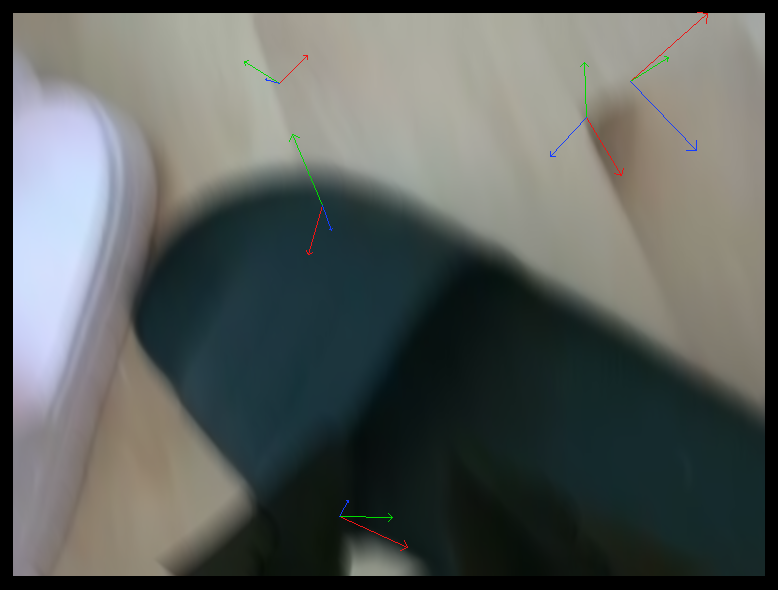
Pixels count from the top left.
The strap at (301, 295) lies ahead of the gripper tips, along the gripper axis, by 0.065 meters.
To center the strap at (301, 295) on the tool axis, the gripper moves 0.022 meters left and 0.014 meters up.
